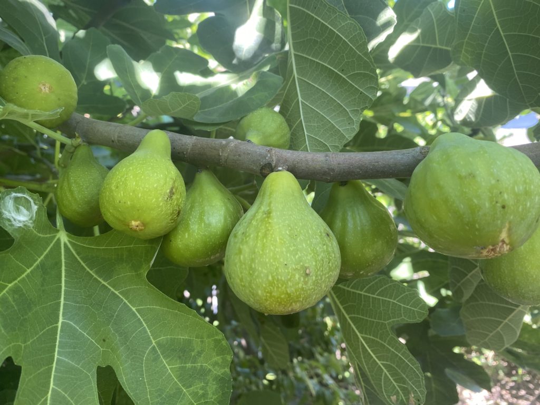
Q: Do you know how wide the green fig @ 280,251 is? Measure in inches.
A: 2 inches
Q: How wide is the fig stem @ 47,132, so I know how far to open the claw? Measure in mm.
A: 4 millimetres
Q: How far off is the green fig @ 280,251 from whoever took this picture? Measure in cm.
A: 28 centimetres
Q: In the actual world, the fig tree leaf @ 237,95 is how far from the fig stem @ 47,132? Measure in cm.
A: 12 centimetres
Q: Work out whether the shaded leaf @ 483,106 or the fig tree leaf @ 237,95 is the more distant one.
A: the shaded leaf
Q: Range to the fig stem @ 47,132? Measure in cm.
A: 33 centimetres
